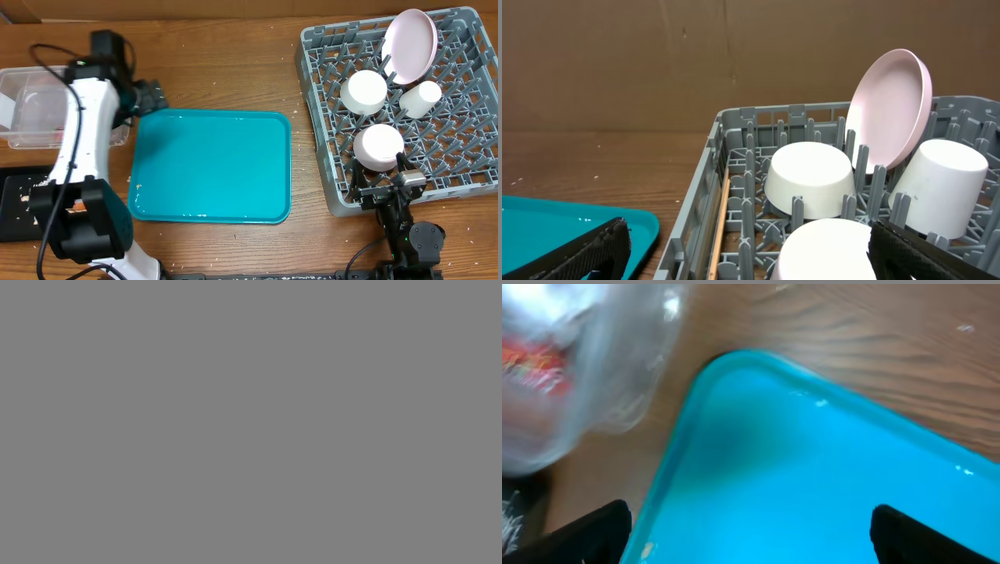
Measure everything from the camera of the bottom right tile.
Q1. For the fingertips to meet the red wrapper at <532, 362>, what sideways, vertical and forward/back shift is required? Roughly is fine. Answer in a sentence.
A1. From the current fingertip position, the red wrapper at <532, 362> is reached by moving 158 mm to the left, 33 mm up and 112 mm forward.

